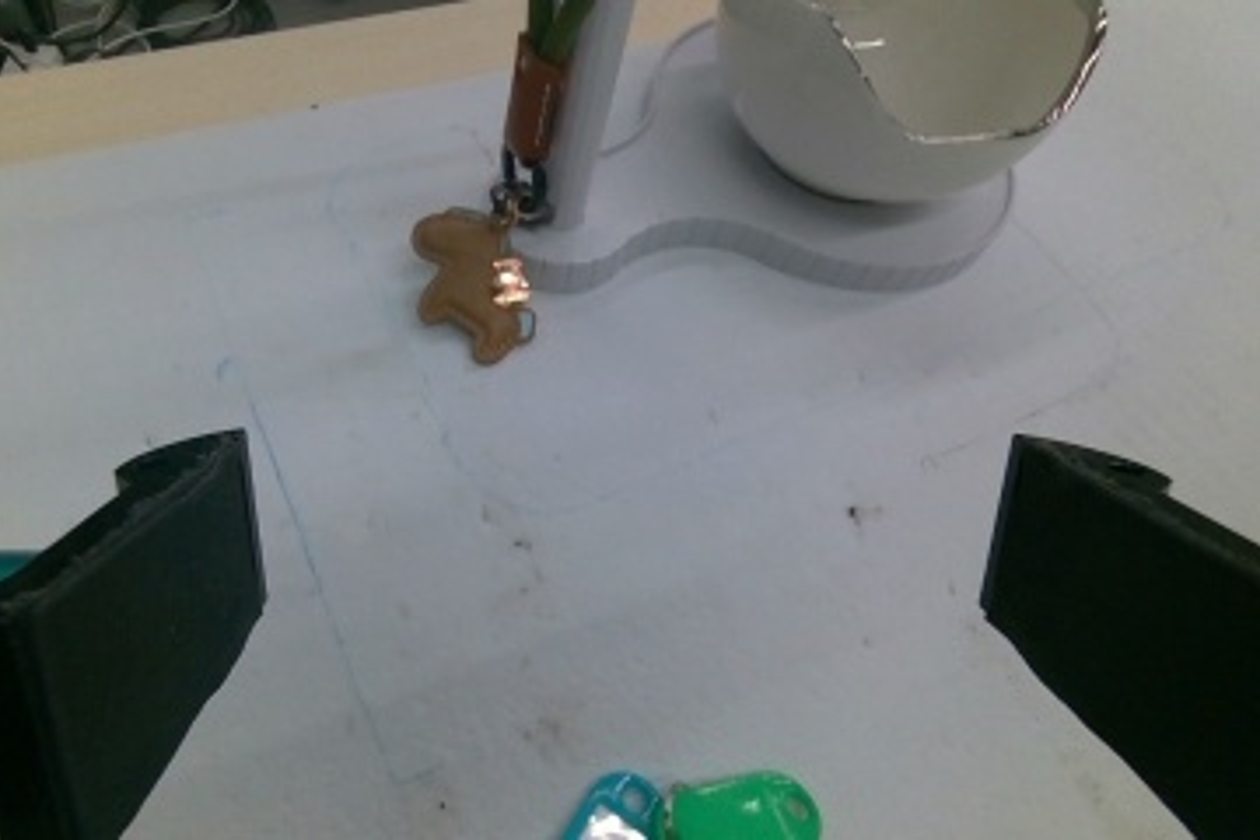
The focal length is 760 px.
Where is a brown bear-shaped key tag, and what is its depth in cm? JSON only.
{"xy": [474, 285], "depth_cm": 27.0}
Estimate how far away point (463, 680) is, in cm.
21.4
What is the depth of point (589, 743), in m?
0.210
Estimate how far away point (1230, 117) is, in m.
0.413
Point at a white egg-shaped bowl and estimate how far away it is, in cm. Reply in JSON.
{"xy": [911, 78], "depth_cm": 31.6}
